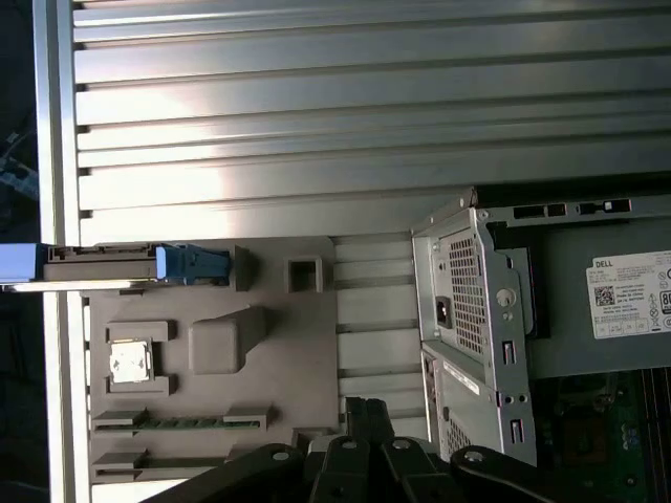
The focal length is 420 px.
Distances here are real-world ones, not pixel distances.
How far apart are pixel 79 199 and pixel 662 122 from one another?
54.5cm

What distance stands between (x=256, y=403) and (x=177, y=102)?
0.931 ft

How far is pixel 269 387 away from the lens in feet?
1.196

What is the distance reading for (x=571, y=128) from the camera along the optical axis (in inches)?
14.98

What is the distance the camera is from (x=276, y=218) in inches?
14.83

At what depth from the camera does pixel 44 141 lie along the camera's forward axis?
37.8 centimetres

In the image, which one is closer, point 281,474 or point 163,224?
point 281,474

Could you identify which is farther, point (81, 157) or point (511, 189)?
point (81, 157)

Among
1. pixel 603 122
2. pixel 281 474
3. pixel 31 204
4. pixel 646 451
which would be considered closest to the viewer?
pixel 281 474

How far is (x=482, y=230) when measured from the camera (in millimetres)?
208

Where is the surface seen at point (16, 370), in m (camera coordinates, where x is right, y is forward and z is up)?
(-0.913, 1.174, -0.326)

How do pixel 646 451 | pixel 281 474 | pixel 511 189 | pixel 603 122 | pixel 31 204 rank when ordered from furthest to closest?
pixel 31 204 → pixel 603 122 → pixel 646 451 → pixel 511 189 → pixel 281 474

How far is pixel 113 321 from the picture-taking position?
365 mm

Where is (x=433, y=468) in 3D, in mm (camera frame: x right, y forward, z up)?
(24, 101, -52)

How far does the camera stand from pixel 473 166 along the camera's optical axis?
14.92 inches

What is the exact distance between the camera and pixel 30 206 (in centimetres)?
119.0

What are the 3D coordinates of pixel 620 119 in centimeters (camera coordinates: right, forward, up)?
(26.5, 38.1, 12.7)

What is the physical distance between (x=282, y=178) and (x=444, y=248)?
0.158 meters

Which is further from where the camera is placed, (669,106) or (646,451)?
(669,106)

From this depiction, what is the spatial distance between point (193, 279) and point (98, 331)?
6.97 inches

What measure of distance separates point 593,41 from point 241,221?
369 mm

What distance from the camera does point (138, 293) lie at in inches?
14.32

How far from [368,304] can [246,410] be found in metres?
0.139
